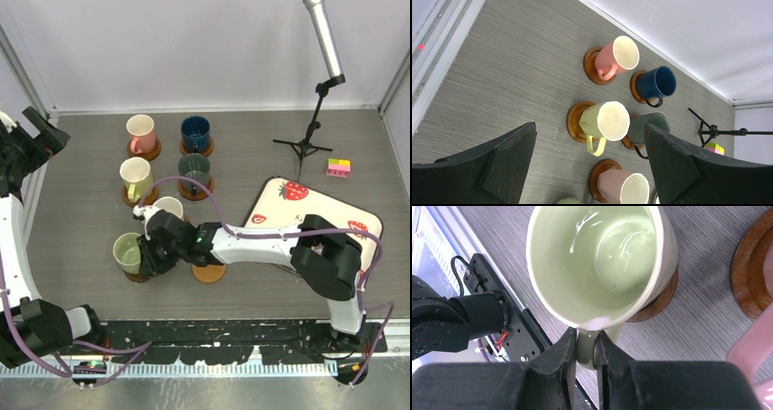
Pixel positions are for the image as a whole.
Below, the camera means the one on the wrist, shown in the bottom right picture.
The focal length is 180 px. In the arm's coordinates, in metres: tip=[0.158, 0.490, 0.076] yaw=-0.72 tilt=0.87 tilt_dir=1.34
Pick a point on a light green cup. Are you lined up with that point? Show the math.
Light green cup: pixel (599, 261)
Going straight down, the gripper lands at: (614, 319)
Gap right in the picture: about -0.004 m
Gap up in the picture: about 0.059 m
Picture right, in the arm's axes = (cos(yaw), sin(yaw)) = (cos(-0.72), sin(-0.72)) = (0.752, -0.659)
Picture up, in the arm's axes = (-sin(yaw), cos(yaw)) = (0.659, 0.752)
Move = gap right * picture right + gap up * picture up = -0.004 * (0.752, -0.659) + 0.059 * (0.659, 0.752) = (0.036, 0.047) m
Goal = tip + move = (0.158, 0.490) + (0.036, 0.047) = (0.194, 0.537) m
Distance to move = sqrt(0.036^2 + 0.047^2) = 0.059 m
Lined up (within 0.02 m)? 0.059 >= 0.02, so no
